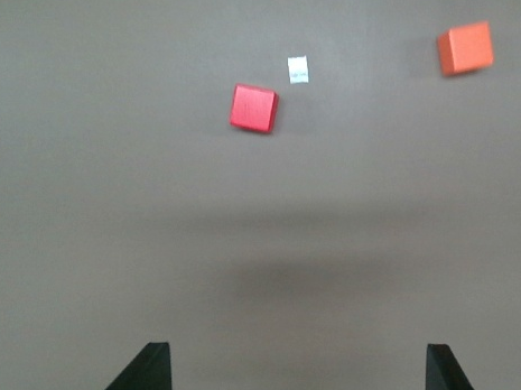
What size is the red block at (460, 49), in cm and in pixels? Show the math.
Actual span: about 6.2 cm
Opposite edges: (439, 54), (491, 43)
Apparent span = sqrt((491 - 439)^2 + (54 - 43)^2) = 53 px
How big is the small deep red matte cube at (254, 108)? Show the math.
Actual span: about 5.1 cm
Opposite edges: (232, 104), (274, 112)
Apparent span = sqrt((274 - 232)^2 + (112 - 104)^2) = 43 px
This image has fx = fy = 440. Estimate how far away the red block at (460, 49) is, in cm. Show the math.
Depth = focal length * actual span / apparent span = 440 * 6.2 / 53 = 51.5 cm
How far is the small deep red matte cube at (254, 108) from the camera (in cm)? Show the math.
Depth = focal length * actual span / apparent span = 440 * 5.1 / 43 = 52.2 cm
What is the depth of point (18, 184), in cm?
56.6
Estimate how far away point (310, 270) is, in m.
0.603
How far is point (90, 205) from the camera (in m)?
0.575
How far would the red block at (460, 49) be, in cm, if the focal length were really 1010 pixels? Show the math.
Depth = focal length * actual span / apparent span = 1010 * 6.2 / 53 = 118.2 cm
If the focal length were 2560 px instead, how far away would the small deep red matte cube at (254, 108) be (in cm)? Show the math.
Depth = focal length * actual span / apparent span = 2560 * 5.1 / 43 = 303.6 cm
